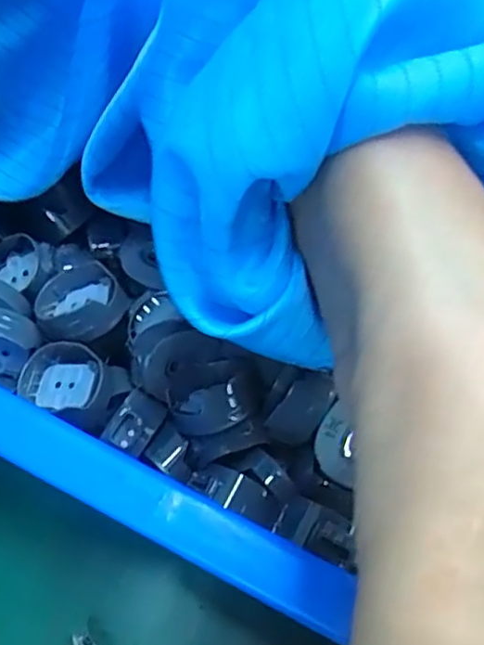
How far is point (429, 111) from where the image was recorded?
114mm

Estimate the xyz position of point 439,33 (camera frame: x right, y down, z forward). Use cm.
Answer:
(3.3, -4.8, 11.4)

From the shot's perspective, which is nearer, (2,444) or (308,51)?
(308,51)

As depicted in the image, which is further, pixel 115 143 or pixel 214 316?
pixel 115 143

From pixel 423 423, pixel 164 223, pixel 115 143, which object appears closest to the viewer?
pixel 423 423

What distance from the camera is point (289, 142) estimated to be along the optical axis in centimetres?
10.9

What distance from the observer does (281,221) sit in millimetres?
145

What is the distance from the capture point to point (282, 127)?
0.11 meters

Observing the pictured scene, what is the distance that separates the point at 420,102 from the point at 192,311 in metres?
0.06

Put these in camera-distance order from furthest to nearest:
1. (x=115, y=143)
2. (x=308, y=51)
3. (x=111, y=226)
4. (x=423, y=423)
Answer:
(x=111, y=226), (x=115, y=143), (x=308, y=51), (x=423, y=423)

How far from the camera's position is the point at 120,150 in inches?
7.92

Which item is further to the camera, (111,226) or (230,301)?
(111,226)

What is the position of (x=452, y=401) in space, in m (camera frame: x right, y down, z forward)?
(0.027, 0.011, 0.084)

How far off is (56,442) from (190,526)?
42 millimetres

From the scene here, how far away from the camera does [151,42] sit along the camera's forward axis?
0.17 meters

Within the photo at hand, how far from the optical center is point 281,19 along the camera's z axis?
0.11 metres

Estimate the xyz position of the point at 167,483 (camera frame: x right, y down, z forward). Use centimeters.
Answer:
(-2.0, 4.2, 16.2)

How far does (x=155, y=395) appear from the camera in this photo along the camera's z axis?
0.673 feet

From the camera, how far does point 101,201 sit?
0.21 meters

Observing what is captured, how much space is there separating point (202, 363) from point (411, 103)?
118 mm
